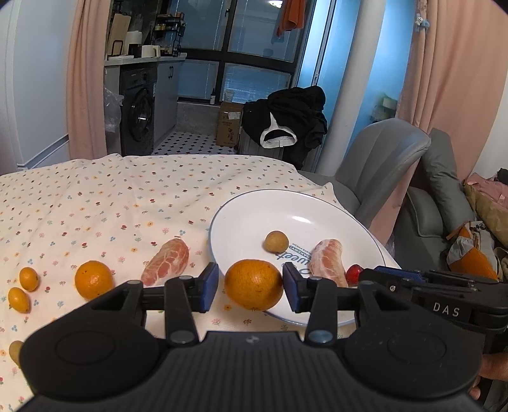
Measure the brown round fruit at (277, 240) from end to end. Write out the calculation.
Actual size: about 2.6 cm
Opposite edges: (272, 252), (281, 231)
Apparent size = sqrt((281 - 272)^2 + (252 - 231)^2) = 23 px
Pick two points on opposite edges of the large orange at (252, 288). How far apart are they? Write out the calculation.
Actual size: about 3.1 cm
Opposite edges: (251, 309), (255, 259)
Apparent size = sqrt((255 - 251)^2 + (309 - 259)^2) = 50 px
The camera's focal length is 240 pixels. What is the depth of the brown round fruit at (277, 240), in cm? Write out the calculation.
Distance = focal length * actual size / apparent size = 240 * 2.6 / 23 = 27.1 cm
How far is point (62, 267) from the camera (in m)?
0.196
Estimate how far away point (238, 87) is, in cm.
245.3
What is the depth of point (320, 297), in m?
0.087
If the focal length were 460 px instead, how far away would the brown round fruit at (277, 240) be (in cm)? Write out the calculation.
Distance = focal length * actual size / apparent size = 460 * 2.6 / 23 = 52.0 cm
